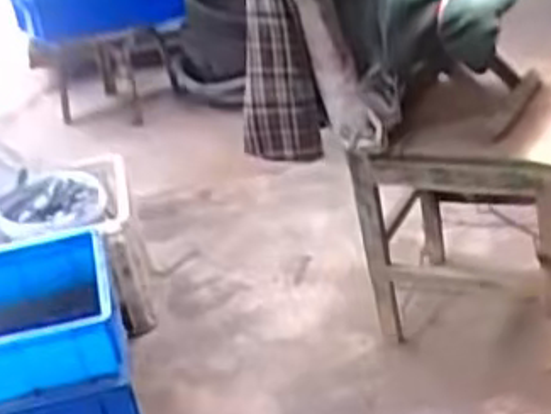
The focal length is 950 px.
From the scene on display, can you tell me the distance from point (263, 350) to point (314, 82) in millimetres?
660

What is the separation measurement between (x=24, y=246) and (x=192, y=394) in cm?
49.7

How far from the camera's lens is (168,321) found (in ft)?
7.867

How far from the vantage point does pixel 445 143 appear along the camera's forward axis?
5.994 ft

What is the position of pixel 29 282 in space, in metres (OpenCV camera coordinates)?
(-0.518, 0.167, 2.161)

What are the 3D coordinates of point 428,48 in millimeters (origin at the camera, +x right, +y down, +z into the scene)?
(270, -279, 1677)

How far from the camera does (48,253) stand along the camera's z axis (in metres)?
2.185

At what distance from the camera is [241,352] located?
2.267 m

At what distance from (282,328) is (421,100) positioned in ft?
2.189

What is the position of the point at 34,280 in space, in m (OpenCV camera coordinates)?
(-0.505, 0.163, 2.150)

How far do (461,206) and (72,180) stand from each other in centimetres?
93.7

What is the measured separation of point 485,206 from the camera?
7.321 ft

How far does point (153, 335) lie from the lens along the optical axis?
2.371 m

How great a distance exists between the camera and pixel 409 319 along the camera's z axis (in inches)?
82.35

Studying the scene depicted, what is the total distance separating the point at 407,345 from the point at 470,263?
40.0 cm

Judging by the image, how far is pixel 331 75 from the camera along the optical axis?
1929 millimetres

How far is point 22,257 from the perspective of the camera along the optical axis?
7.174ft
